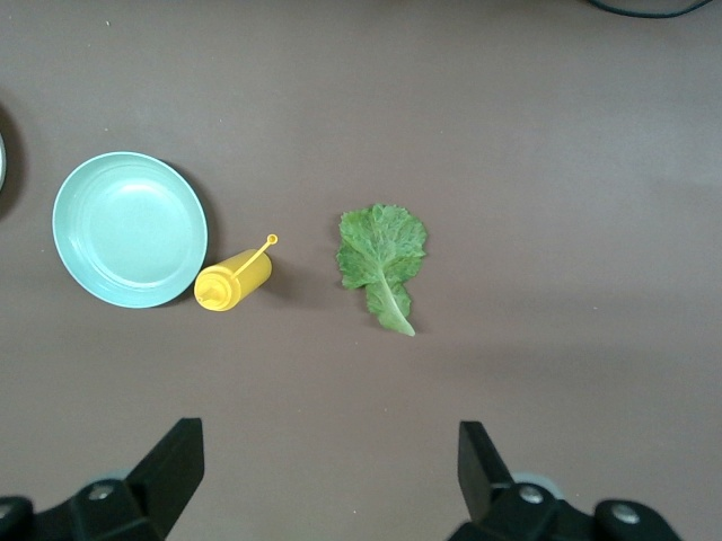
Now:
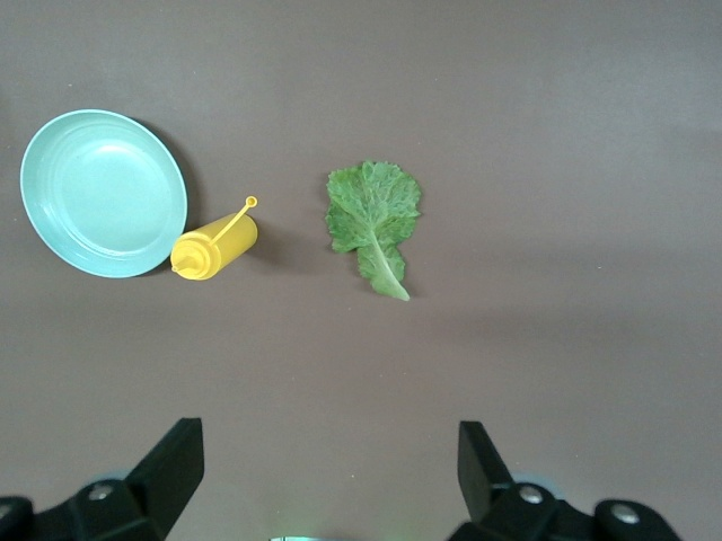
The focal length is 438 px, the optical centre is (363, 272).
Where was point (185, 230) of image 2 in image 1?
[205, 264]
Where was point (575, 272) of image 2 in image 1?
[572, 311]
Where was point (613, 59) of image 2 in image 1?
[602, 118]
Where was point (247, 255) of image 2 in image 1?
[261, 289]
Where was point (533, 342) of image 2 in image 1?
[532, 378]
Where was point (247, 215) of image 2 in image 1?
[264, 252]
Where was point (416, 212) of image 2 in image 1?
[422, 252]
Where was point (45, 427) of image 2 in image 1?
[52, 455]
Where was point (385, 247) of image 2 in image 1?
[392, 284]
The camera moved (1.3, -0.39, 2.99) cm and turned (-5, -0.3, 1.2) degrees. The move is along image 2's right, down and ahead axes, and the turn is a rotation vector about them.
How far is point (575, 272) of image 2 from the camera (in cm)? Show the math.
In image 1: (572, 311)
Lens distortion: small
Without the rotation = (572, 311) rotated by (5, 0.3, -1.2) degrees = (574, 268)
Shift in y = 268 − 272 = -4 px, too small to triangulate
Depth ≈ 54.6 cm
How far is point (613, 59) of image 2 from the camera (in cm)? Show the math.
In image 1: (602, 118)
Lens distortion: small
Without the rotation = (602, 118) rotated by (5, 0.3, -1.2) degrees = (610, 68)
Shift in y = 68 − 59 = 9 px, too small to triangulate
Depth ≈ 48.2 cm
